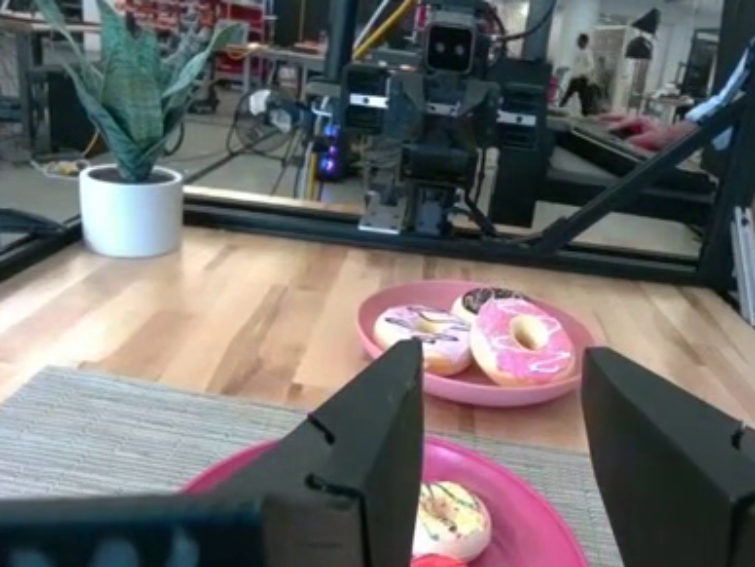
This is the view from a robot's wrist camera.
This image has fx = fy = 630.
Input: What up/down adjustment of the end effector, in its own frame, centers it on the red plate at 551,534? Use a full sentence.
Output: In the end effector's frame, the vertical correction needed to align with the red plate at 551,534 is 16.6 centimetres down.
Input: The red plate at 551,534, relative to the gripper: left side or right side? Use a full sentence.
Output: To grasp the red plate at 551,534, the jaws have to slide right.
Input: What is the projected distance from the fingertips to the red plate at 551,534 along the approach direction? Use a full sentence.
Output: Ignoring sideways offset, the red plate at 551,534 is ahead of the fingertips along the tool axis by 14.0 centimetres.
